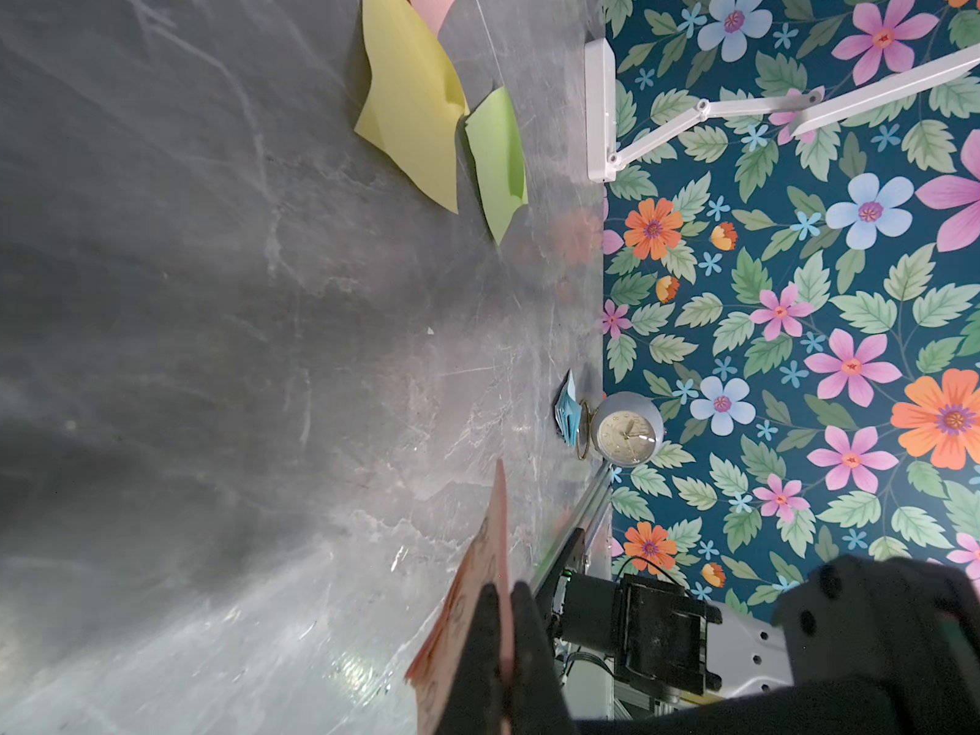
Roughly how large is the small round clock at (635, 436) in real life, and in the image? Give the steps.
Actual span ≈ 8.7 cm
Edges: (601, 403), (654, 455)
Span in the image = sqrt((654 - 601)^2 + (455 - 403)^2) = 74 px
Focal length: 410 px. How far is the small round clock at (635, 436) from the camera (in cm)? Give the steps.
Depth = focal length * actual span / span in the image = 410 * 8.7 / 74 = 48.2 cm
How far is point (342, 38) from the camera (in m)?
0.166
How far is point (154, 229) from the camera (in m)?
0.111
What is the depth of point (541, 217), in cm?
37.5
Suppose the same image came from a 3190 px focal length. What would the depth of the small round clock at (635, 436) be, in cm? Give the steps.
Depth = focal length * actual span / span in the image = 3190 * 8.7 / 74 = 375.0 cm
